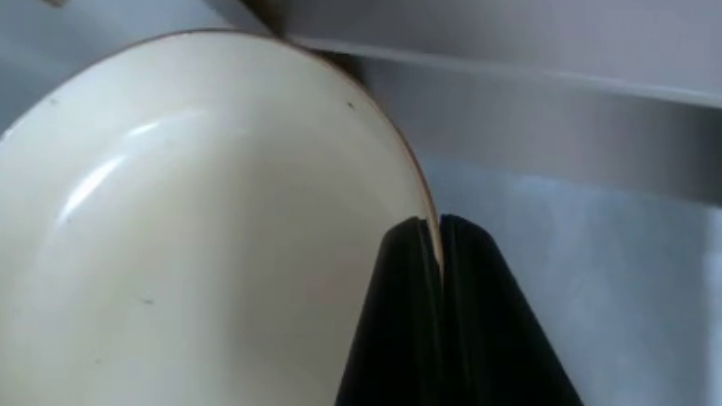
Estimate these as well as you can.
Prompt: How far does point (37,382) lie from the point of view of this shot? Answer in a sentence.
Response: Seen from the camera, point (37,382) lies at a depth of 17.7 cm.

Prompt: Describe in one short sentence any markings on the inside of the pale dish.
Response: It has a few small dark specks scattered on it.

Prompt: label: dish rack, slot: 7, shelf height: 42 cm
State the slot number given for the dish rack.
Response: Slot 7

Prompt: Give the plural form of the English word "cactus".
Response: Cacti or cactuses

Prompt: Report the depth value at point (290,126). Answer in a sentence.
Response: From the lens, point (290,126) is about 17.8 cm away.

Prompt: Who's closer to the camera, point (654,56) or the plate @ (154,346)? Answer in a sentence.
Response: Measured from the camera, the closer of point (654,56) and the plate @ (154,346) is the plate @ (154,346).

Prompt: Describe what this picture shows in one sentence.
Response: A black two-fingered gripper is holding the edge of a glossy, cream-coloured round dish with a brown rim, next to grey surfaces.

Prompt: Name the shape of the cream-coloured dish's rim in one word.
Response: Round

